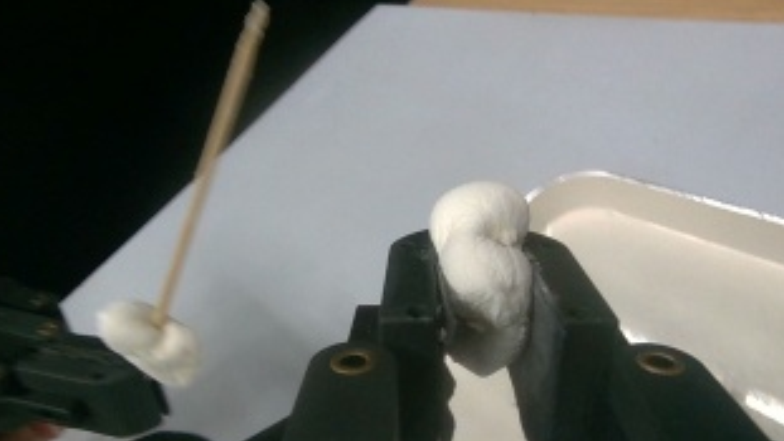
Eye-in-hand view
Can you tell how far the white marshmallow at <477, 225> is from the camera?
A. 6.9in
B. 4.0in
B
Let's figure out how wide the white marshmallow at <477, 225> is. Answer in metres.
0.015m
